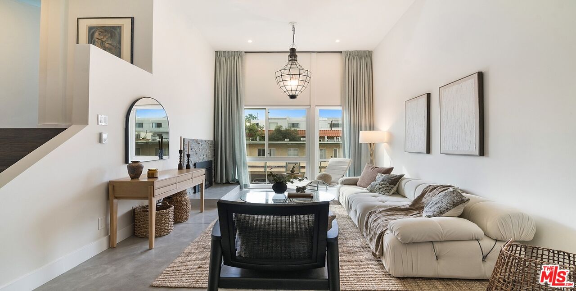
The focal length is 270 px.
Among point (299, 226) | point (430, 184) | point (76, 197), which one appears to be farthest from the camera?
point (430, 184)

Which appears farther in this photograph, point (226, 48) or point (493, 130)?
point (226, 48)

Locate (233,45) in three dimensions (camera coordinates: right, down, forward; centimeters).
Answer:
(-116, -213, 584)

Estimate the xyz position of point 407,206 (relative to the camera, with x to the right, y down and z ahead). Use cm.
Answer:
(124, 63, 284)

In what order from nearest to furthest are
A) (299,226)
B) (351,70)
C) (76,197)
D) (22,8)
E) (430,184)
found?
(299,226), (76,197), (430,184), (22,8), (351,70)

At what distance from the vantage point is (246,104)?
6.25 m

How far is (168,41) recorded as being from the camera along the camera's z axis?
12.8ft

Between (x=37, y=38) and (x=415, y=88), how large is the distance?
549 centimetres

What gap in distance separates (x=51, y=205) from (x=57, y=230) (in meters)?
0.21

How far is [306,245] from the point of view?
50.8 inches

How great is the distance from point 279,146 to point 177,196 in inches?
121

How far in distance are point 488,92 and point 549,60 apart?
2.04 ft

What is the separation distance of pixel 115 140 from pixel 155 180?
66cm

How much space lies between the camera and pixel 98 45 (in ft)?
11.6

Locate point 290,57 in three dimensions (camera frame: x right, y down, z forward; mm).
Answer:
(45, -1336, 4172)

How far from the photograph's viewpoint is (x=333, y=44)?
570 cm

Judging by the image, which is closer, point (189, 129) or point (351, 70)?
point (189, 129)

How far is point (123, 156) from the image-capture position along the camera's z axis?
296 cm

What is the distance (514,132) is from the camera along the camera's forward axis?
221 centimetres

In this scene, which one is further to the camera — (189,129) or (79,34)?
(189,129)

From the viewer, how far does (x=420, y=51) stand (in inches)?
149

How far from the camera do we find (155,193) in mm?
2639

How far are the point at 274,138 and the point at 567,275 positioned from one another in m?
5.51
